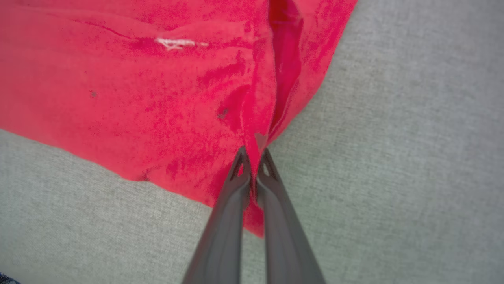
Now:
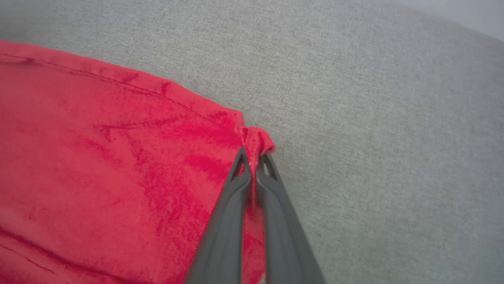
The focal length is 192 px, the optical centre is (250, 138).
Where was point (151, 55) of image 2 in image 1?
out of view
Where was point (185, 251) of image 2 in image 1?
[173, 97]
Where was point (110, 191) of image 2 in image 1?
[77, 44]
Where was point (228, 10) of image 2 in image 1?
out of view
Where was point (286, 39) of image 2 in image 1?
out of view
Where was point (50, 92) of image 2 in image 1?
out of view
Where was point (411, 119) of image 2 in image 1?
out of view
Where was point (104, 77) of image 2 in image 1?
out of view
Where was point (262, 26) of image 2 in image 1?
out of view
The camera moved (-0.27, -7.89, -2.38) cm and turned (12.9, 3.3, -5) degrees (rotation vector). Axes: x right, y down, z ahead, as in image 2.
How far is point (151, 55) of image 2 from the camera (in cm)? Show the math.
Match in image 1: out of view, so can't triangulate
Depth ≈ 17.5 cm
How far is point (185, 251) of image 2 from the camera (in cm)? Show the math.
Match in image 1: (173, 97)
Lens distortion: small
With the camera's turn undone = (173, 97) rotated by (-12.9, -3.3, 5) degrees = (164, 133)
Disparity in y = 133 − 251 = -118 px
Pixels from centre = 133 − 138 = -5 px
Depth = (focal length × move down − pixels from centre × move ahead) / disparity = (192 × (-7.89) − (-5) × (-2.38)) / (-118) = (-1514.88 − 11.9) / (-118) = -1526.78 / (-118) = 12.9 cm
